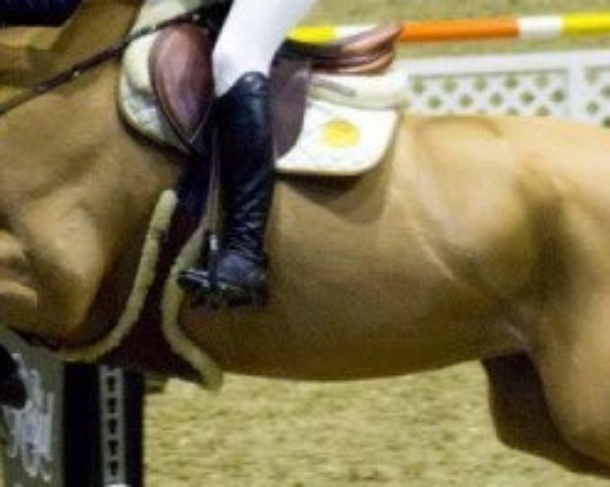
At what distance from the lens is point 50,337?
28.9ft

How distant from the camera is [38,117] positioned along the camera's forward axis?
883 cm

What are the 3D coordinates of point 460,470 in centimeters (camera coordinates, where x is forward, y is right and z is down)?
(1291, 38, 56)

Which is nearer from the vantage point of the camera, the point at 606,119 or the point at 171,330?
the point at 171,330

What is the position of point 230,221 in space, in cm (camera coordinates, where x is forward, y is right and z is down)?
(873, -12, -4)

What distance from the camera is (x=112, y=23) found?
353 inches

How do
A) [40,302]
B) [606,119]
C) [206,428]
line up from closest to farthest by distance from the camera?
[40,302] → [206,428] → [606,119]

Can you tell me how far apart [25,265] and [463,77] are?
422 inches

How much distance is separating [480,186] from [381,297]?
272mm

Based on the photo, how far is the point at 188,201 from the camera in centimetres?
884

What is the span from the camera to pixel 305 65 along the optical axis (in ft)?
29.8

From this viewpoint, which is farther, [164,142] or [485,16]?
[485,16]

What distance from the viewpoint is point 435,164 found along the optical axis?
912 cm

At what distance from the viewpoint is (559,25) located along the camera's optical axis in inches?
738

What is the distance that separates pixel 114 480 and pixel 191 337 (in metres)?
0.31

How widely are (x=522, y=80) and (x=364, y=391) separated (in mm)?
5198

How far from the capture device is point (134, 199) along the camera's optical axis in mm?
8828

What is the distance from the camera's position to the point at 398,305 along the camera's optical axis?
9027 mm

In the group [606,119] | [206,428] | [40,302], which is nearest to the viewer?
[40,302]

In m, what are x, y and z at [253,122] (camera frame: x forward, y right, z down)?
(8.69, -0.09, -0.20)

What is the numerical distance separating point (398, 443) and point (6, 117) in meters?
4.68

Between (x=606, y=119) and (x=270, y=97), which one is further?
(x=606, y=119)

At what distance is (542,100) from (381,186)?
10540 mm
